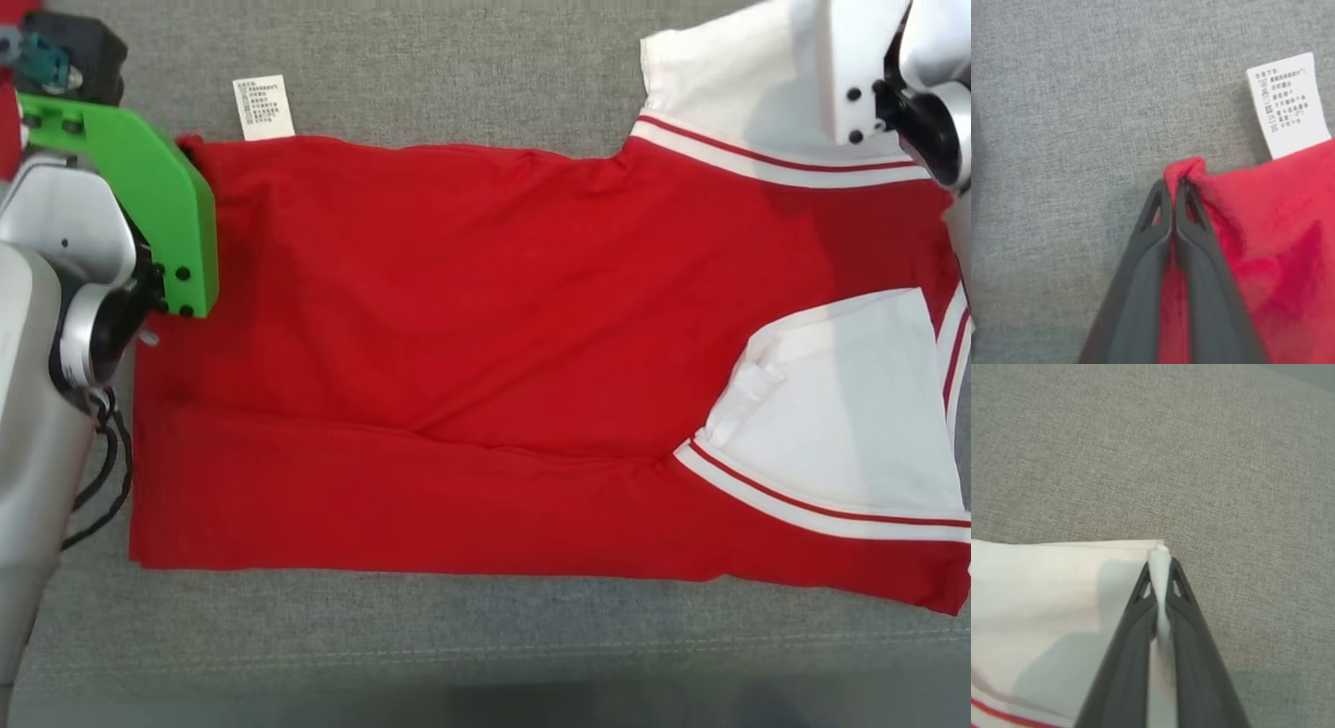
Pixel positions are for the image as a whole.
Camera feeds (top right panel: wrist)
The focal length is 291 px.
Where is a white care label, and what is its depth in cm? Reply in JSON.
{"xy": [1292, 103], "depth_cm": 10.9}
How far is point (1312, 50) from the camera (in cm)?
11.7
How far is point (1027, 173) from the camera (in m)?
0.116
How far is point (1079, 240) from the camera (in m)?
0.111
